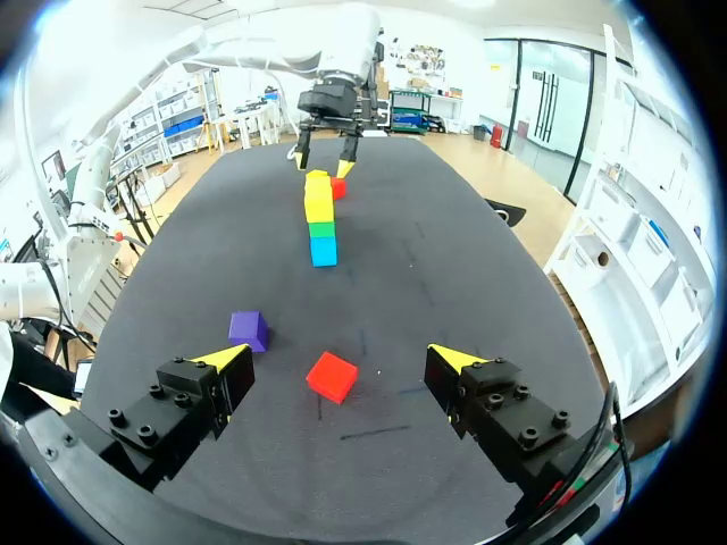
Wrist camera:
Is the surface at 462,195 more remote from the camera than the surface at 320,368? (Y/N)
Y

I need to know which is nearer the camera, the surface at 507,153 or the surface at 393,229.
surface at 393,229

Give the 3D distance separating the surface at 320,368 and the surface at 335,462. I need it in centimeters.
8.4

